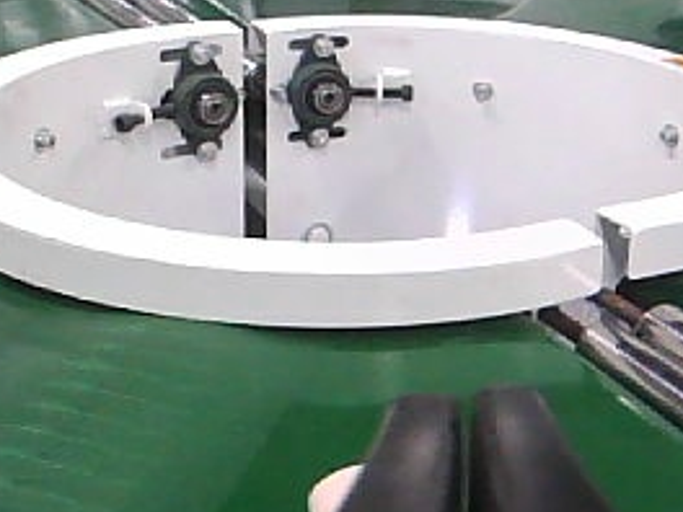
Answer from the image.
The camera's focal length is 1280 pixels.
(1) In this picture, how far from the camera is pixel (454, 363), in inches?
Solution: Around 25.7 inches
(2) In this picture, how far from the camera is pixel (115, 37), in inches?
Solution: Around 43.0 inches
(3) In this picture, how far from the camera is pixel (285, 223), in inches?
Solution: Around 48.4 inches
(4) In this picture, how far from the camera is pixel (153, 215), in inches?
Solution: Around 44.2 inches
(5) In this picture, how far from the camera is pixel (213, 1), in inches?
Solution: Around 56.7 inches
